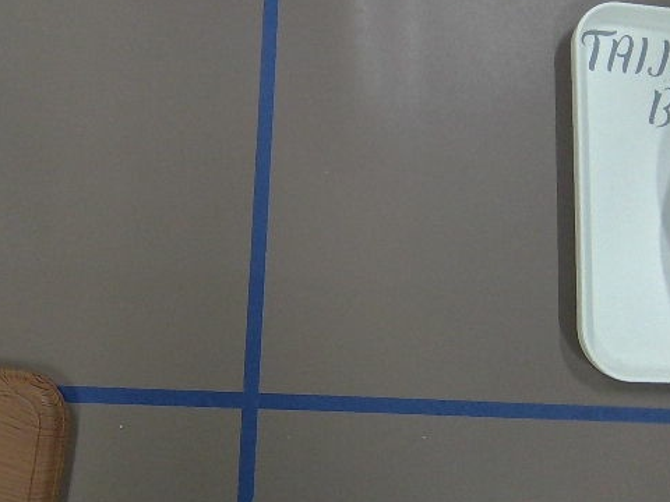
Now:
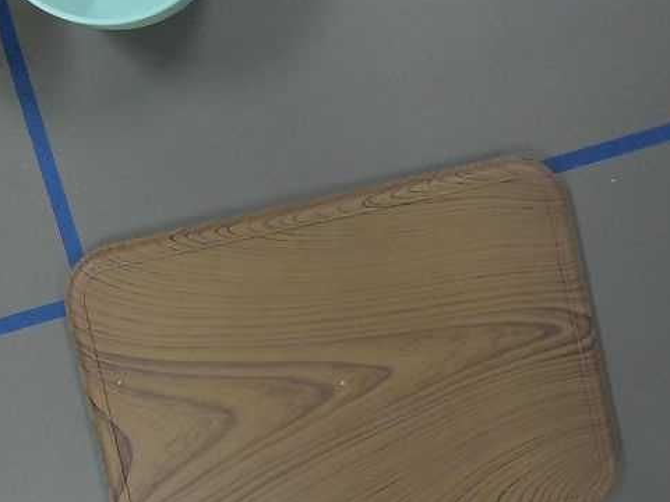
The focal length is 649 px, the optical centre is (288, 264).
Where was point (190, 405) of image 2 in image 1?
out of view
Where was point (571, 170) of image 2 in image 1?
[87, 404]
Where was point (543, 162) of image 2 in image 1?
[59, 388]
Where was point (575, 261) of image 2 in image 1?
[48, 494]
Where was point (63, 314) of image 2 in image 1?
out of view
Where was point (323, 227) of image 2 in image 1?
out of view
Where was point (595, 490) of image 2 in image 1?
out of view
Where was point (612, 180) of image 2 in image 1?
[120, 426]
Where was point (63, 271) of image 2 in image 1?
out of view
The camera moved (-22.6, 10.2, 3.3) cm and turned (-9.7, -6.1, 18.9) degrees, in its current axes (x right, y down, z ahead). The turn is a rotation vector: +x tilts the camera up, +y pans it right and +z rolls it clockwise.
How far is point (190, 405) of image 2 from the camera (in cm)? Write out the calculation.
In image 1: out of view, so can't triangulate
Estimated depth ≈ 38.2 cm
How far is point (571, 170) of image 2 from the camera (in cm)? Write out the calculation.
In image 1: (87, 404)
Lens distortion: small
With the camera's turn undone = (87, 404) rotated by (9.7, 6.1, -18.9) degrees = (199, 335)
Shift in x = 199 − 571 = -372 px
Pixels from centre = 199 − 288 = -89 px
Depth = (focal length × move right − pixels from centre × move ahead) / shift = (649 × (-22.6) − (-89) × 3.3) / (-372) = (-14667.4 − (-293.7)) / (-372) = -14373.7 / (-372) = 38.6 cm
